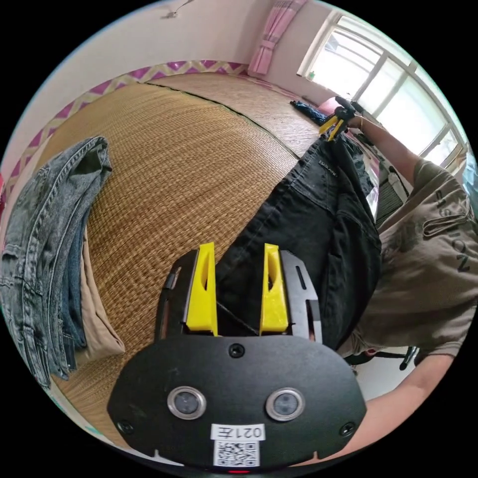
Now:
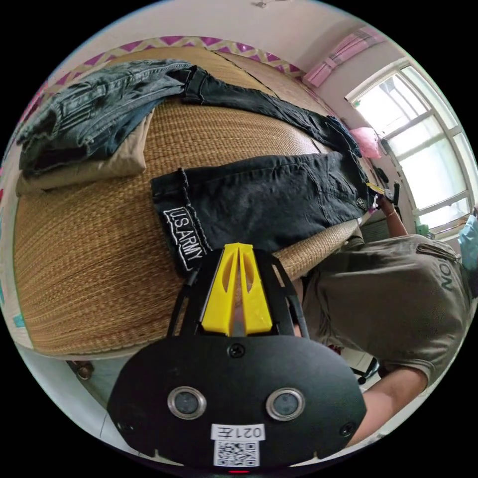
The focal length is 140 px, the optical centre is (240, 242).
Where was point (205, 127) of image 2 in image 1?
[149, 238]
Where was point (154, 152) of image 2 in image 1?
[115, 313]
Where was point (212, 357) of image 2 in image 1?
on the gripper
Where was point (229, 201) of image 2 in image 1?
hidden
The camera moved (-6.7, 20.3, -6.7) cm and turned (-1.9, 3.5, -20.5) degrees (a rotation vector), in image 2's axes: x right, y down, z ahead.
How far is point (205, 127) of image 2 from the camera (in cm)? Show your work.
In image 1: (149, 238)
Lens distortion: too large to triangulate
Depth by eye ≈ 25.9 cm
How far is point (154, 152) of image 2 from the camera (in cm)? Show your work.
In image 1: (115, 313)
Lens distortion: too large to triangulate
Depth by eye ≈ 20.7 cm
